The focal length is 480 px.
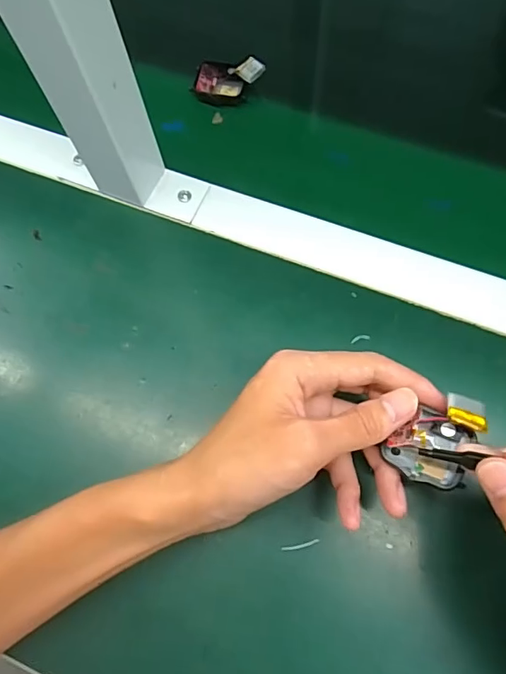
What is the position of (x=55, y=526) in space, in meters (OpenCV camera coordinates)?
(-0.098, 0.094, 0.238)

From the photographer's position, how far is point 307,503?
29.4 centimetres

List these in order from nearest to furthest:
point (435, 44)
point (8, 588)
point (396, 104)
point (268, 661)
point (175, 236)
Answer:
point (8, 588) → point (268, 661) → point (175, 236) → point (435, 44) → point (396, 104)

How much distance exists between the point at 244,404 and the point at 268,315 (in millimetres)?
108

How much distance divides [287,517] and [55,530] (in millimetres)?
132

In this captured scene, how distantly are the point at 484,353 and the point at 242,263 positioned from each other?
0.18m

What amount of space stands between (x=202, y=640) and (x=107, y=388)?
6.52 inches

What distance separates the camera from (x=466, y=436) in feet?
0.84

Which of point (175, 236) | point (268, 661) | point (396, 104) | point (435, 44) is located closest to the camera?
point (268, 661)

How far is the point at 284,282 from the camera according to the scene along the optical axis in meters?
0.35

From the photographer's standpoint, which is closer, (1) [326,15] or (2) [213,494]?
(2) [213,494]

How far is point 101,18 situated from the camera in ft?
0.83

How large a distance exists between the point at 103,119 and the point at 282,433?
21.3 cm

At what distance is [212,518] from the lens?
0.24 metres

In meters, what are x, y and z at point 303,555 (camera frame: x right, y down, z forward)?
(0.030, 0.132, 0.290)

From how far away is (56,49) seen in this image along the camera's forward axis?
24.5 centimetres

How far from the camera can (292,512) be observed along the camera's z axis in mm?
293

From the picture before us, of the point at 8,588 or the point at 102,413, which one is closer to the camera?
the point at 8,588

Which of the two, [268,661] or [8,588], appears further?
[268,661]

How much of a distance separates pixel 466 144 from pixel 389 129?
0.19 metres

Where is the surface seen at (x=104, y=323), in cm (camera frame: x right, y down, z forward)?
(-10.7, -0.9, 34.7)

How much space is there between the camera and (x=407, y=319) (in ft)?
1.09

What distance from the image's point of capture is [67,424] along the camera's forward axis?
0.33 metres
